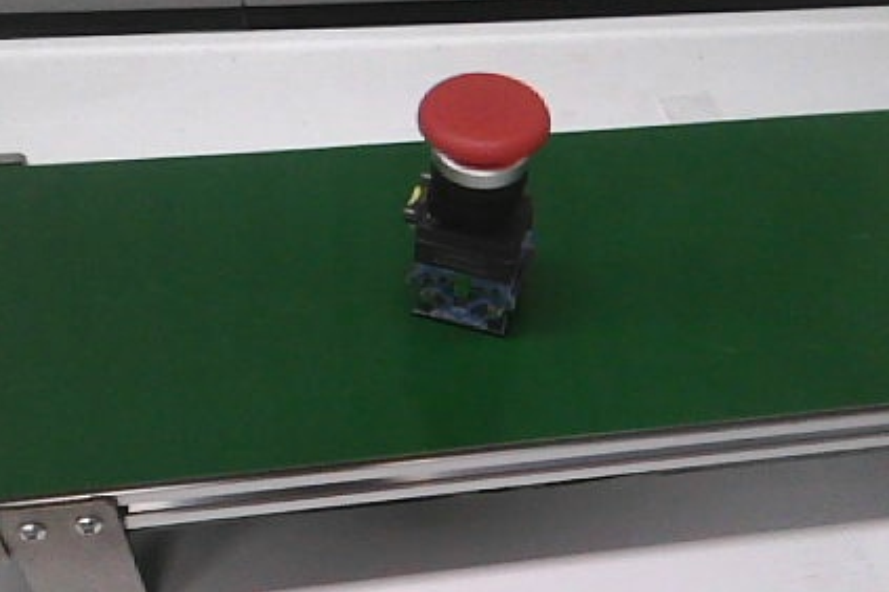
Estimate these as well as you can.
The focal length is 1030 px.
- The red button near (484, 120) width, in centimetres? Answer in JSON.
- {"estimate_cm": 3.7}
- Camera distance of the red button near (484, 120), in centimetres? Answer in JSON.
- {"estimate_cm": 29.2}
